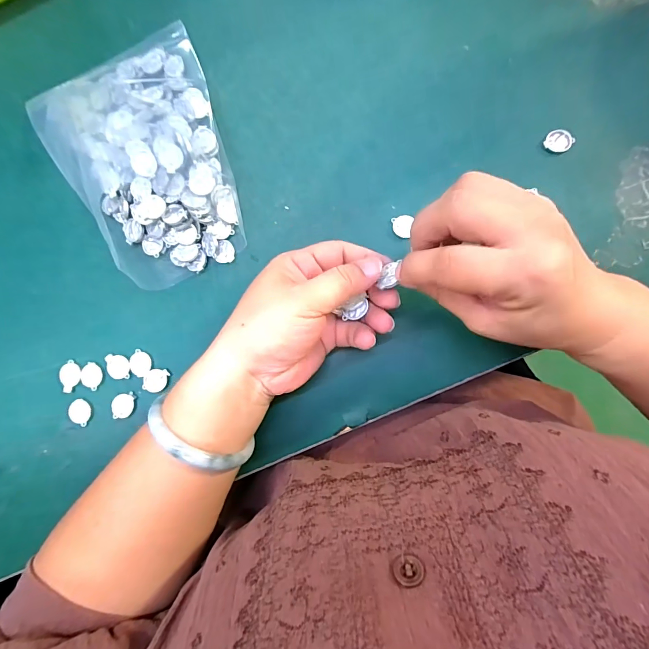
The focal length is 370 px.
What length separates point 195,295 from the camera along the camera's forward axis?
0.28 m

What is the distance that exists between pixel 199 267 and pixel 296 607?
22.4cm

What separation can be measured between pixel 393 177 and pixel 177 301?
191 millimetres

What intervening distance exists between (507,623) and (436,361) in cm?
15.3

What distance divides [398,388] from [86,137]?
318 millimetres

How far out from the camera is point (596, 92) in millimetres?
270

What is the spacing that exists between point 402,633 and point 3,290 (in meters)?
0.37

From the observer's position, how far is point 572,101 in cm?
27.0

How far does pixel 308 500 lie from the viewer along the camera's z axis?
0.647ft

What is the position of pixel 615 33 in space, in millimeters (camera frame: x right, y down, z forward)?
(216, -217, 272)

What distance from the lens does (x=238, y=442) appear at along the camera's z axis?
0.731ft

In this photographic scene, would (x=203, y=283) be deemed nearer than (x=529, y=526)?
No

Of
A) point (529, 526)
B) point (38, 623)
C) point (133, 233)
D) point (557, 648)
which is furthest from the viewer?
point (133, 233)

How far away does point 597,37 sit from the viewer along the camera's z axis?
273mm

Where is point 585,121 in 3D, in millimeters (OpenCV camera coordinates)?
(191, -148, 267)

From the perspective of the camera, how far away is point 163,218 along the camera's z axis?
0.27 m

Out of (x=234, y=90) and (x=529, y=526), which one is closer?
(x=529, y=526)

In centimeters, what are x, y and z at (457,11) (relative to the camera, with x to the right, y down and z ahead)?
(10.4, -24.4, 28.6)

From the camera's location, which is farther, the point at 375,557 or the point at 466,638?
the point at 375,557

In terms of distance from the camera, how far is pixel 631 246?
0.857 feet

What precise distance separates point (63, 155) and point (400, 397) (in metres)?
0.32

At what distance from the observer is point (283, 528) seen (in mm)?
184

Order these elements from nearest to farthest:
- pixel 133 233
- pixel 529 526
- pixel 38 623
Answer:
pixel 529 526 → pixel 38 623 → pixel 133 233
